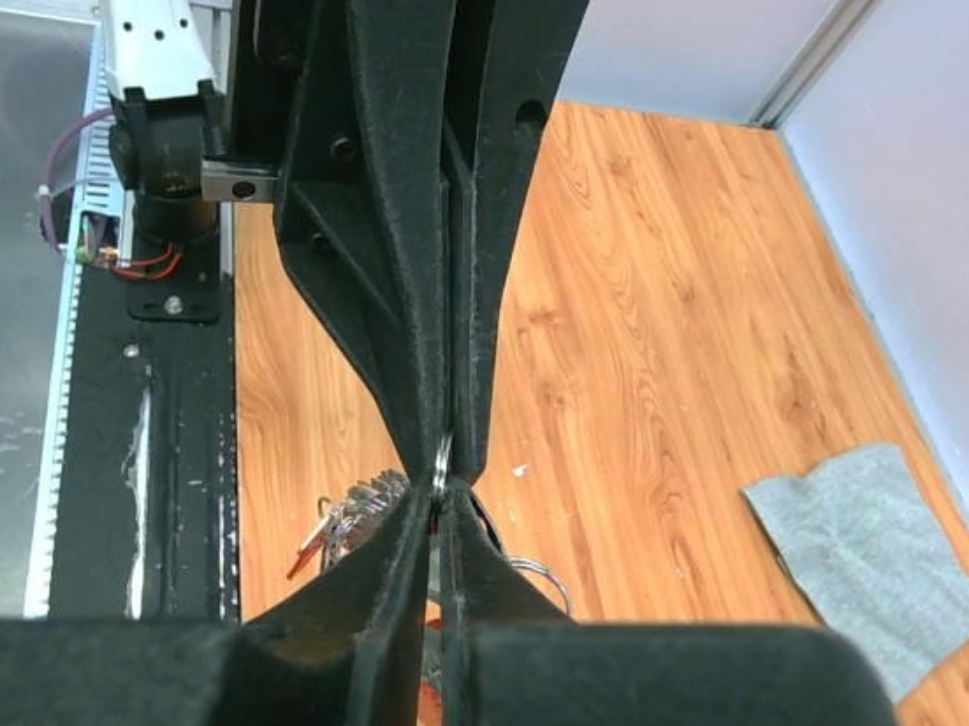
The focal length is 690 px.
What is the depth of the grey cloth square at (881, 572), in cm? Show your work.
Physical size ≈ 19.4 cm
Edges: (817, 466), (938, 664)
Size in pixels = √((938 − 817)² + (664 − 466)²) = 232 px
Depth = focal length × physical size / size in pixels = 690 × 19.4 / 232 = 57.7 cm
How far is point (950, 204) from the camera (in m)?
0.731
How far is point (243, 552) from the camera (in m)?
0.485
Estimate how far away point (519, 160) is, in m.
0.145
